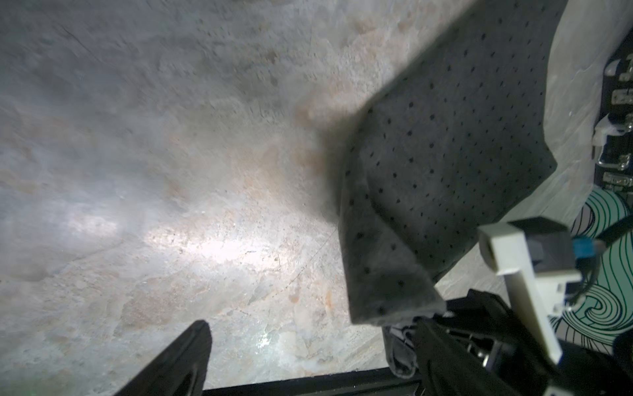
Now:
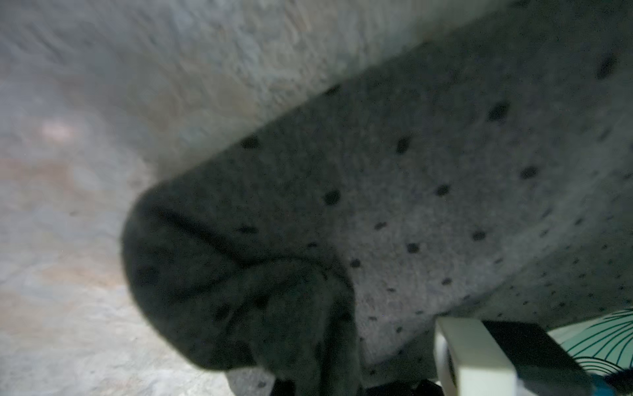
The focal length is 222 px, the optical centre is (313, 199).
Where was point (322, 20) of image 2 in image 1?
[374, 62]
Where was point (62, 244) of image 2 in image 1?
[300, 143]
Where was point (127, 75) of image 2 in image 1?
[330, 81]
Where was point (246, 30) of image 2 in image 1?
[357, 66]
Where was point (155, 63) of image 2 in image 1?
[336, 77]
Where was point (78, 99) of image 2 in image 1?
[318, 89]
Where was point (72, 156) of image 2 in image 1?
[312, 107]
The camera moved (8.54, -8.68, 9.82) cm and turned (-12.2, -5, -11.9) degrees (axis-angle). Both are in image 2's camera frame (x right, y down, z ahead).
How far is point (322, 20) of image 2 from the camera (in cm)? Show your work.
Same point in image 1: (374, 62)
Lens distortion: small, but non-square pixels can throw off triangulation
Depth ≈ 4.9 cm
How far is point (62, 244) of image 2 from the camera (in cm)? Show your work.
Same point in image 1: (300, 143)
Lens distortion: small
With the camera's turn undone = (300, 143) rotated by (12.2, 5, 11.9) degrees = (337, 90)
Shift in x = 337 − 62 = 275 px
Pixels from centre = 337 − 313 = 24 px
Depth = (focal length × move right − pixels from centre × move ahead) / shift = (222 × 8.54 − 24 × 9.82) / 275 = (1895.88 − 235.68) / 275 = 1660.2 / 275 = 6.0 cm
